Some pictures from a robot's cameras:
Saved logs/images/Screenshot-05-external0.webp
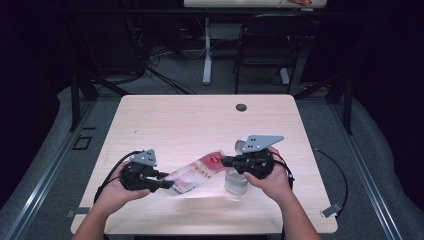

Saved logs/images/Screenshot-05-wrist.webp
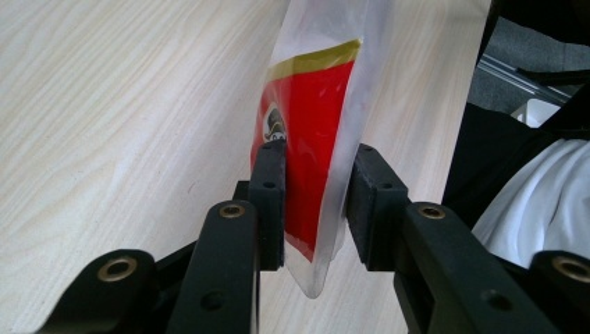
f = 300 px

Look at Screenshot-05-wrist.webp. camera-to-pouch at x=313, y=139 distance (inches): 3.7
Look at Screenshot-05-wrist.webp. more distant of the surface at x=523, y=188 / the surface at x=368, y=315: surface at x=523, y=188
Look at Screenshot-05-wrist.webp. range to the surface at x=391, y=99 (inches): 10.9
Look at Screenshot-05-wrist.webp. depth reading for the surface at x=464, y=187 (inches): 13.5
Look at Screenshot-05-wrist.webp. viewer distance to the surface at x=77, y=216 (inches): 7.9
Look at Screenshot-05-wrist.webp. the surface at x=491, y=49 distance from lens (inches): 48.1
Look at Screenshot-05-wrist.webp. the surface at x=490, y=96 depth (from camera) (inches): 44.6
